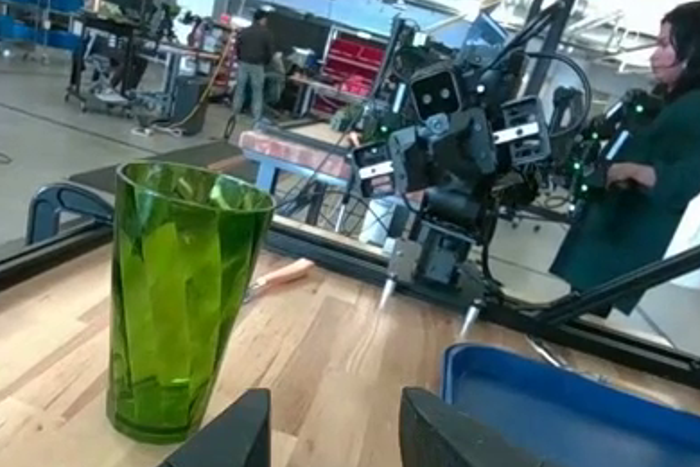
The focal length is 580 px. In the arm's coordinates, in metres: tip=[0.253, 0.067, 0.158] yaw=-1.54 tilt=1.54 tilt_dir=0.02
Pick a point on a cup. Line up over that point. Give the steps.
Cup: pixel (191, 214)
Spot straight below the gripper: below the image
Gap right in the image ≈ -0.058 m
Gap up in the image ≈ 0.198 m
Image right, in the arm's axes = (cos(yaw), sin(yaw)) = (cos(-1.54), sin(-1.54)) = (0.031, -1.000)
Image up, in the arm's axes = (-sin(yaw), cos(yaw)) = (1.000, 0.031)
Move = gap right · image right + gap up · image up = -0.058 · (0.031, -1.000) + 0.198 · (1.000, 0.031) = (0.196, 0.064) m
Goal = tip + move = (0.253, 0.067) + (0.196, 0.064) = (0.449, 0.131) m
Length of the move = √(0.196² + 0.064²) = 0.206 m
Lined up to begin with (within 0.02 m)? 0.206 ≥ 0.02, so no
